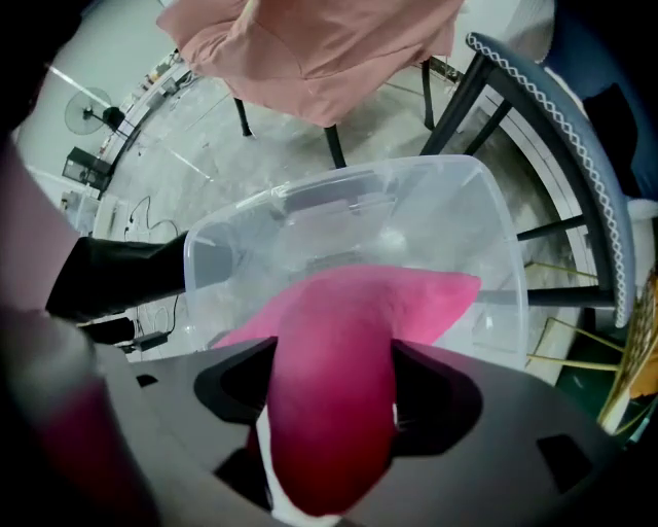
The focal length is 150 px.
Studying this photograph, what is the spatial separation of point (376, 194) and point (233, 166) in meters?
0.632

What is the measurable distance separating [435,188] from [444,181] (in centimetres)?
1.7

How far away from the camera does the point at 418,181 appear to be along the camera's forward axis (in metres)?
0.171

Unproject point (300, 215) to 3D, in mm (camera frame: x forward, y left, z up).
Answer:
(209, 45, 71)

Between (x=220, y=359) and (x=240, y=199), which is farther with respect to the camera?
(x=240, y=199)

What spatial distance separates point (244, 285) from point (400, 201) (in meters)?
0.468

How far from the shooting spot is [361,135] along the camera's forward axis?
0.454 m

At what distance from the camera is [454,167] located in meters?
0.149

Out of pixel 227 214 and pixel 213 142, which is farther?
pixel 213 142

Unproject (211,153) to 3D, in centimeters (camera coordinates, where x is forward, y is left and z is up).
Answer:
(52.5, 57.8, 53.3)

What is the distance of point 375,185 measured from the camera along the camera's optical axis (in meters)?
0.173

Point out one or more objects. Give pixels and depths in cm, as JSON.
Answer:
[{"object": "bin", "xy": [452, 206], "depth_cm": 20.3}]

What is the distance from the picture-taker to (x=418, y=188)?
0.605ft

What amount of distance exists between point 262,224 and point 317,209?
0.270 feet

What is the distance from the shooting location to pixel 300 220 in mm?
222

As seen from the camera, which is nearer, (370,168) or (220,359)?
(220,359)

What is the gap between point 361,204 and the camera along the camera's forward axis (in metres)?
0.205

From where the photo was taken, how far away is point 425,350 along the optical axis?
60mm
